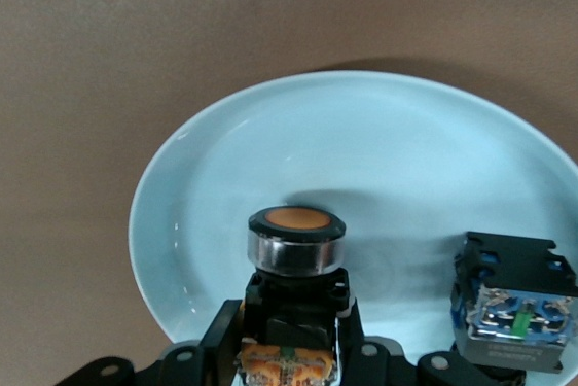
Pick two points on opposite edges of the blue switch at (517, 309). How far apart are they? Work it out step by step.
Real size ≈ 4.7 cm
Endpoints: (511, 369), (526, 238)
Size in the image = √((526 - 511)² + (369 - 238)²) = 132 px
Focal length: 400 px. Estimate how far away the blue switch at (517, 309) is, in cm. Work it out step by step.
Depth = focal length · real size / size in the image = 400 · 4.7 / 132 = 14.2 cm
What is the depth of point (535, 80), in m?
0.124
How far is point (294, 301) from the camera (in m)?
0.139
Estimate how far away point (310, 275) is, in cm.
13.6
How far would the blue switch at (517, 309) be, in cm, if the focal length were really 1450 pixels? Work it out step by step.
Depth = focal length · real size / size in the image = 1450 · 4.7 / 132 = 51.6 cm
